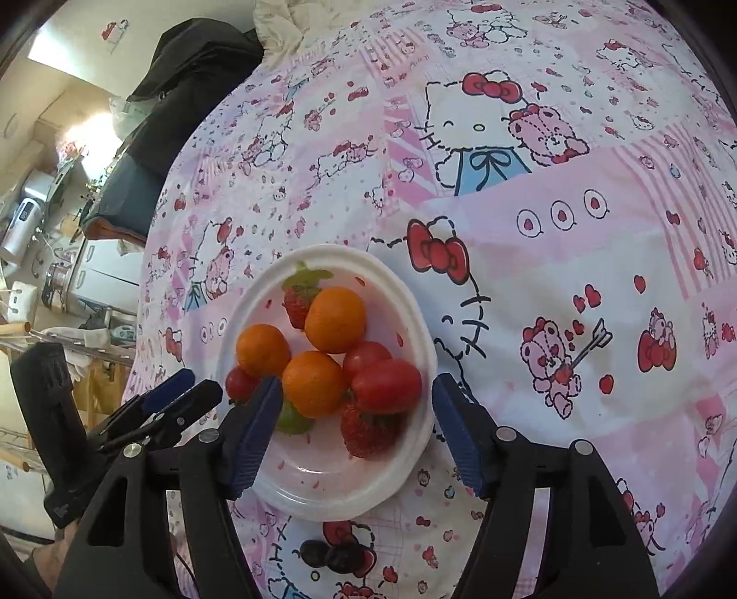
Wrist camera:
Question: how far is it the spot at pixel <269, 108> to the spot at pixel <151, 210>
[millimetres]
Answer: 307 millimetres

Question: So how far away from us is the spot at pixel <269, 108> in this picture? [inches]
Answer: 14.9 inches

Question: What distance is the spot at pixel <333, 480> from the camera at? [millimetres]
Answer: 170 millimetres

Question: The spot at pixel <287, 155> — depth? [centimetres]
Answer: 29.4 centimetres

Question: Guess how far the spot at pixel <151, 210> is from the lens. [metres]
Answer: 0.437 metres

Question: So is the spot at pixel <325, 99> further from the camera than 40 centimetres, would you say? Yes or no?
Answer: no

